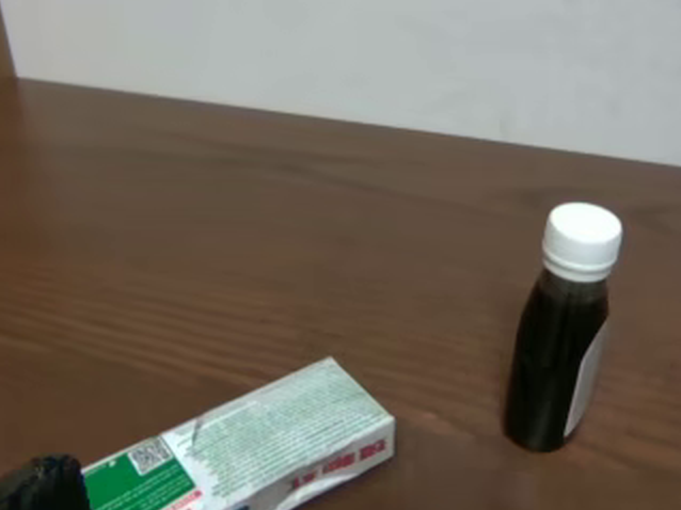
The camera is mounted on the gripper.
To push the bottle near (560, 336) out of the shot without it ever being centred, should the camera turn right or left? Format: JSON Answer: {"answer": "left"}
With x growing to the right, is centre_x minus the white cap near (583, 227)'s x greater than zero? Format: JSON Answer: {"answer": "no"}
